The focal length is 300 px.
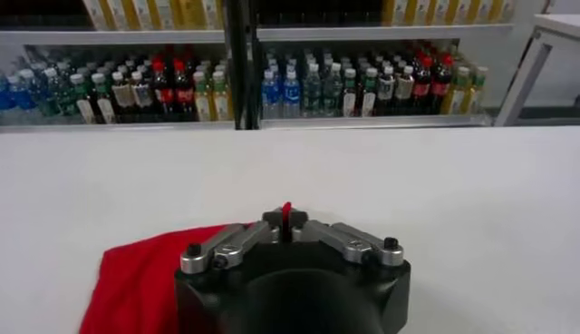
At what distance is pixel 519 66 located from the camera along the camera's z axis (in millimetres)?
940

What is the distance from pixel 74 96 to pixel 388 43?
47.59 inches

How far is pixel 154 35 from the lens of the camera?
36.88 inches

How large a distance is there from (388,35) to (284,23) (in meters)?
0.350

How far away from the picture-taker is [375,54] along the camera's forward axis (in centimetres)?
121.1

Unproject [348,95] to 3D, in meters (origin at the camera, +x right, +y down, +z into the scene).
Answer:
(0.205, -0.269, 1.103)

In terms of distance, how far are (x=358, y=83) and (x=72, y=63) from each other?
1.071 meters

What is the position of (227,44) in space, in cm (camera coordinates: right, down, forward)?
(-20.6, -38.2, 91.9)

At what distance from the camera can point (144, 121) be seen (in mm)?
1114

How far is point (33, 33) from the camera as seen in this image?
0.897 meters

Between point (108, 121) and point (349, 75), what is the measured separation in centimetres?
90.9

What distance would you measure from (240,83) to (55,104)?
684 mm

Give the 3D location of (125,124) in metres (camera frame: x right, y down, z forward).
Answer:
(-0.622, -0.161, 1.093)

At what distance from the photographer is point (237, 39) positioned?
0.925 m

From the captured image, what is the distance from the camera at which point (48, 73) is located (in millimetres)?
999

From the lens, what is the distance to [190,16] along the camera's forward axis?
959mm

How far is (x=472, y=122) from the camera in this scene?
112.8 cm

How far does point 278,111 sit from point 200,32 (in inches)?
14.70
